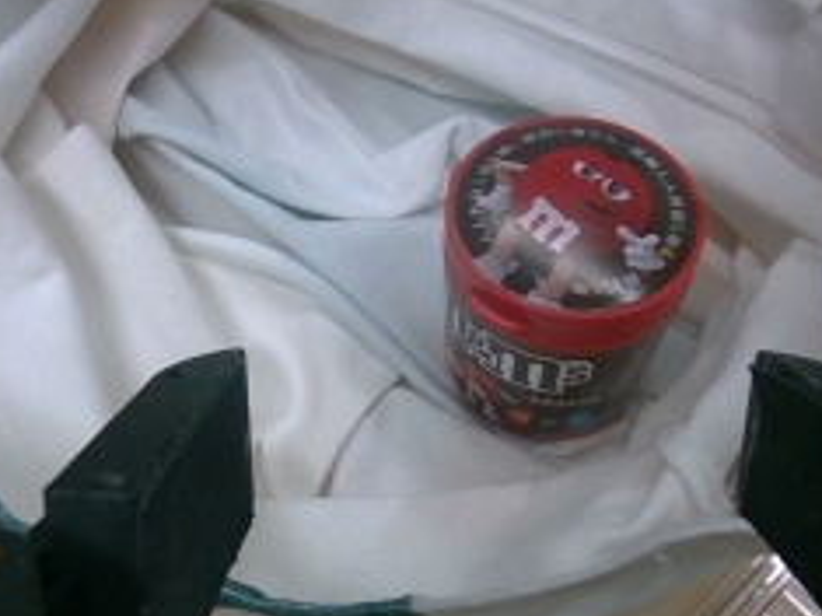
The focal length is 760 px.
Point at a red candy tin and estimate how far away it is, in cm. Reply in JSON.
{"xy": [575, 215], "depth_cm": 18.2}
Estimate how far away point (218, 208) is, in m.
0.27
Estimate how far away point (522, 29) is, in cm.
25.0
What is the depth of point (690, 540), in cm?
11.2
